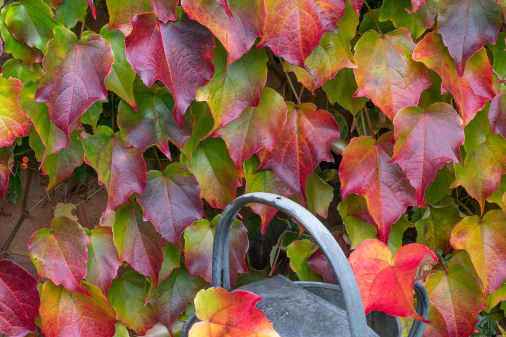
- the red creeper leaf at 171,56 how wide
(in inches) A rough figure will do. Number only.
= 4
